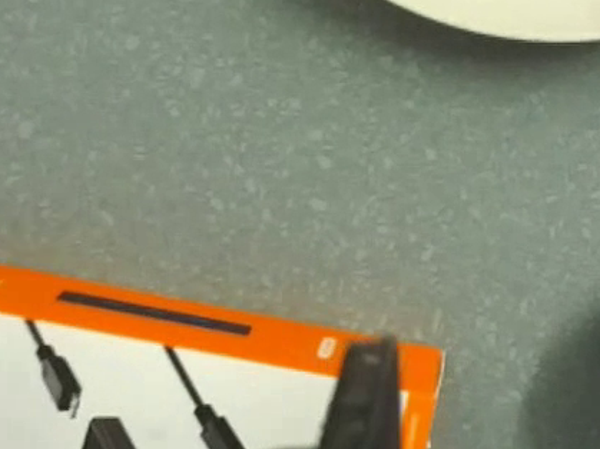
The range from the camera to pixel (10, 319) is thirty-nine centimetres.
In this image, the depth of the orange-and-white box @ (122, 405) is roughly thirty-nine centimetres.
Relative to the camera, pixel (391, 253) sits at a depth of forty centimetres.
